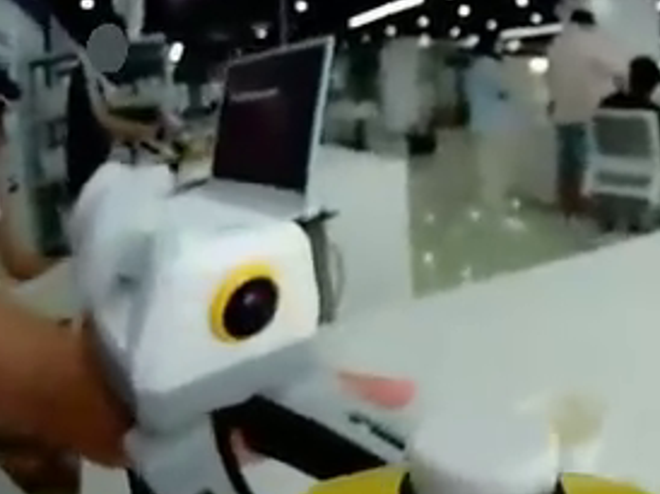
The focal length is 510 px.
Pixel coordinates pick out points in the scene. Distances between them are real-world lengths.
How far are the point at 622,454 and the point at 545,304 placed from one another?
0.332 m

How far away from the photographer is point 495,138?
396.5cm

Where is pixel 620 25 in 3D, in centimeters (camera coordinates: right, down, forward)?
(258.8, -214.3, 390.4)

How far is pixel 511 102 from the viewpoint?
12.509 ft

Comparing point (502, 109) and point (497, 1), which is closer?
point (502, 109)

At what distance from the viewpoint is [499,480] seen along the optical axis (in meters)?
0.087

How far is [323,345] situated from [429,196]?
3.906 m

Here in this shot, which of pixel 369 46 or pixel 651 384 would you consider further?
pixel 369 46

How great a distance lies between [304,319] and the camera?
0.180 metres

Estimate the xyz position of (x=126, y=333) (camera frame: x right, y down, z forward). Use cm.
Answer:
(-6.5, 2.6, 15.0)

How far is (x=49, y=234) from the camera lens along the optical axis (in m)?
4.083

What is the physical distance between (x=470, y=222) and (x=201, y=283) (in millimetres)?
3900

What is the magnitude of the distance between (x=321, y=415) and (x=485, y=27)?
5290 millimetres

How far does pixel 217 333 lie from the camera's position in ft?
0.507

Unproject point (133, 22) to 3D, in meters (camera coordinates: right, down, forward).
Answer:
(-1.914, -1.965, 4.133)

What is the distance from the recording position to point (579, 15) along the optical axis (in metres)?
3.053

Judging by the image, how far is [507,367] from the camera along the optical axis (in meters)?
0.530

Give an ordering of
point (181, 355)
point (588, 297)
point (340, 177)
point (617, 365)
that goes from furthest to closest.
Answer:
point (340, 177) > point (588, 297) > point (617, 365) > point (181, 355)

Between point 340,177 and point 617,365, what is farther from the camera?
point 340,177

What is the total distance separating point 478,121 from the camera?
4.000 metres

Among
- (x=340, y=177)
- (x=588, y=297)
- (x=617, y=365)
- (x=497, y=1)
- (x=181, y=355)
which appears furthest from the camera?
(x=497, y=1)

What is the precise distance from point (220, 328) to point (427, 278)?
2.926 metres

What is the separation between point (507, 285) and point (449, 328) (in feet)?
0.555
